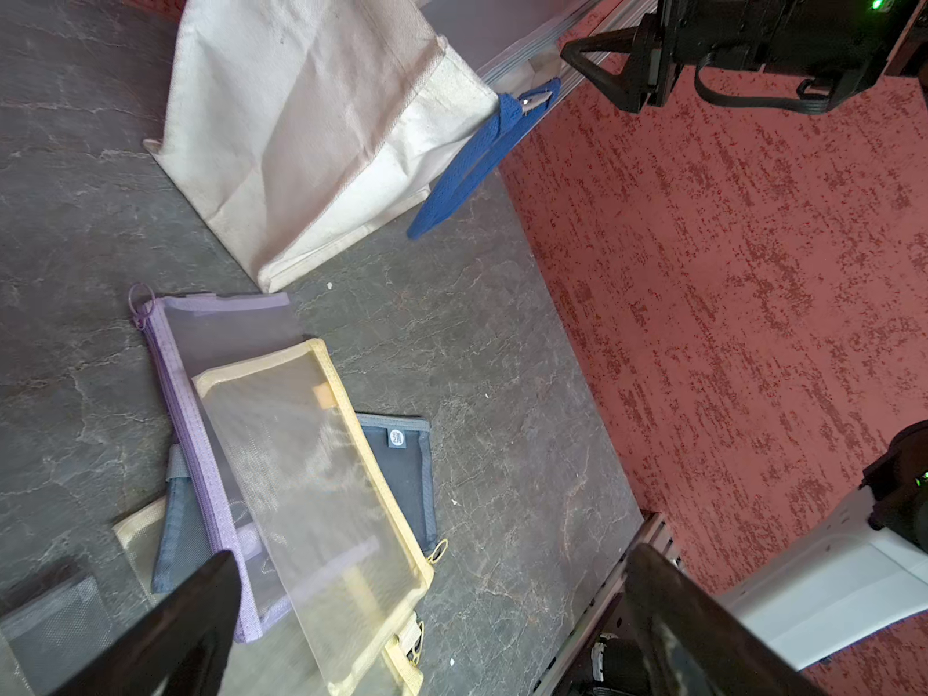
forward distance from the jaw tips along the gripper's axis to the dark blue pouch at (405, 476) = 22.4 centimeters.
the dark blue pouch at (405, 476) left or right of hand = Left.
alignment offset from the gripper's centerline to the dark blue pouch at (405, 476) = 2.8 centimeters left; 19.1 centimeters down.
